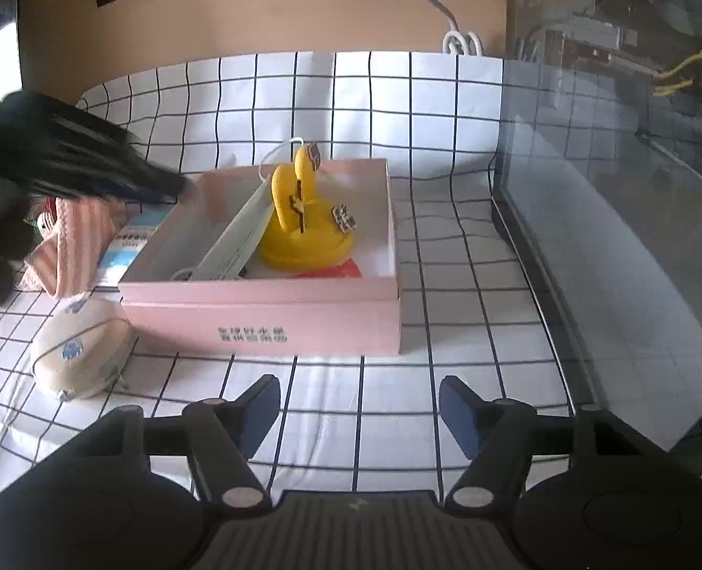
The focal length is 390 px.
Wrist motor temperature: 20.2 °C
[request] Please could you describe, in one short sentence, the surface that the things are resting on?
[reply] They are resting on a white surface with a black grid pattern.
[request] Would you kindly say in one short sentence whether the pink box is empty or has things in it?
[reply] The pink box has things in it.
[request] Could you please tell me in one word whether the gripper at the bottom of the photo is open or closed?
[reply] Open
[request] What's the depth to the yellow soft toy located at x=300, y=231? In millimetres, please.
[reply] approximately 325 mm
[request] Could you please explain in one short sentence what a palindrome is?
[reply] A palindrome is a word or phrase that reads the same forwards and backwards.
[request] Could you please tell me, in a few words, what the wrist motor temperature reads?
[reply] It reads 20.2 °C.
